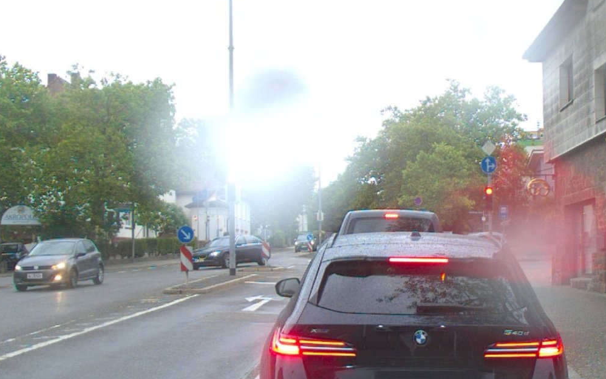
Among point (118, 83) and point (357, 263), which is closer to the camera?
point (357, 263)

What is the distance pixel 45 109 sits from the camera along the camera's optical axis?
58.8m

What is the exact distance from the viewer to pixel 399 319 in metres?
5.21

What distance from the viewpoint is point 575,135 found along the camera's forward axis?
23.1 meters

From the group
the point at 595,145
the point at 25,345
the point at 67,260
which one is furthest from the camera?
the point at 67,260

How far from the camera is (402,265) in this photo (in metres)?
5.28

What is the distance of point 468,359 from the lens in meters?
5.16

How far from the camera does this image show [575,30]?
75.9 ft

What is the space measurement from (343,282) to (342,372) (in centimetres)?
46

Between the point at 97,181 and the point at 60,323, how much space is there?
39.9 meters

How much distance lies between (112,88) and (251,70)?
87.4ft

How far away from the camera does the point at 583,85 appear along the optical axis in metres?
22.3

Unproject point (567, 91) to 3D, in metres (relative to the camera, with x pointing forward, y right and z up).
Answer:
(24.73, 6.78, 2.42)

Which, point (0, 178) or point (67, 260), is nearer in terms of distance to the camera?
point (67, 260)

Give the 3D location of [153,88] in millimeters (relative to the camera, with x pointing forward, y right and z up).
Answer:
(61099, -8892, 5810)

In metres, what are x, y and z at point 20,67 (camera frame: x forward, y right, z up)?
(60.32, -16.45, 6.75)

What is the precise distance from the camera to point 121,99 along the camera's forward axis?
5964 centimetres

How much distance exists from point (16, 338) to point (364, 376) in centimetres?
1037

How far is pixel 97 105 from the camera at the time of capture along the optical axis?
59500 mm

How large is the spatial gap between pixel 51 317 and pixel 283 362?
1377 cm

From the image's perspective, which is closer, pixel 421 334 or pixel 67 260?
pixel 421 334

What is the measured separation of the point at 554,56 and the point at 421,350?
21.8 metres

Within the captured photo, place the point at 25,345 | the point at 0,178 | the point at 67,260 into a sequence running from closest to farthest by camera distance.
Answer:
the point at 25,345 → the point at 67,260 → the point at 0,178
